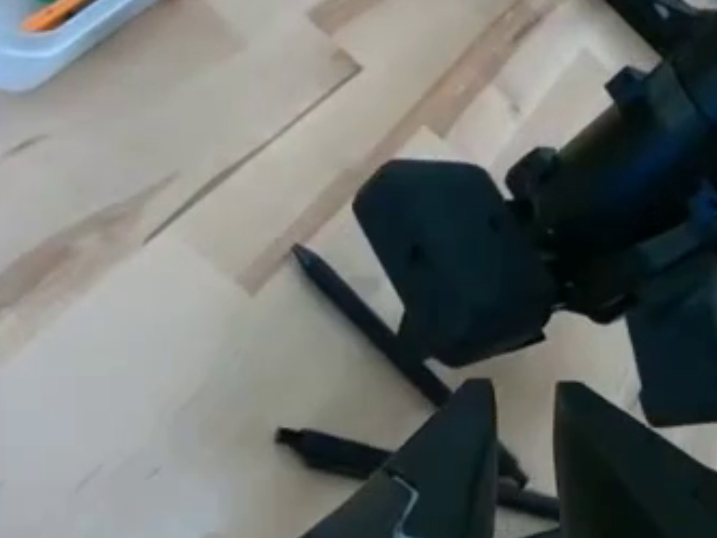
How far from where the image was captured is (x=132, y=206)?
0.291 meters

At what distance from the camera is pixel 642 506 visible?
2.49 inches

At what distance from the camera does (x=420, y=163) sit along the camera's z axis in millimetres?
212

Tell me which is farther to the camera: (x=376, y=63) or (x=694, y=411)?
(x=376, y=63)

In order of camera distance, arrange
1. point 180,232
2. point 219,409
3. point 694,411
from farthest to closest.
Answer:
1. point 180,232
2. point 219,409
3. point 694,411

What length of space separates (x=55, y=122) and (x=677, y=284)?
0.793 ft

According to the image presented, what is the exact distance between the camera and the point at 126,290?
274 mm

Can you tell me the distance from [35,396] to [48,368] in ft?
0.035

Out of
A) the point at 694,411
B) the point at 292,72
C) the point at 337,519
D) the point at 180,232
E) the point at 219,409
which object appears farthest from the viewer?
the point at 292,72

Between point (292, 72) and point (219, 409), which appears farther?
point (292, 72)

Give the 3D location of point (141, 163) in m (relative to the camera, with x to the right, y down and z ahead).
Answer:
(-0.087, -0.043, 0.302)

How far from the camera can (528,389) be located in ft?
1.102

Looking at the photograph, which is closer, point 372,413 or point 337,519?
point 337,519

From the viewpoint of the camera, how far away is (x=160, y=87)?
12.75 inches

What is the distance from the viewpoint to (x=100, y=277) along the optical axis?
272mm

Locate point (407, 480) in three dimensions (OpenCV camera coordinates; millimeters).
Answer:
(5, 22, 71)

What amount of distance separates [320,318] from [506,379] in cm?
9.8

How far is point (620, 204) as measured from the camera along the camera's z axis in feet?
0.699

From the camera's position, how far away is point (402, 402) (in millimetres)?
301

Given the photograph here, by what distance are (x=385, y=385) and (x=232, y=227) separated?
0.306 ft

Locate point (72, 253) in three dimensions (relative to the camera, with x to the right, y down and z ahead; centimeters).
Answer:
(-10.2, -0.5, 27.1)

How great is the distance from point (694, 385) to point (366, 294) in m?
0.150

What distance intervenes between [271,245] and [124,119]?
7.8cm
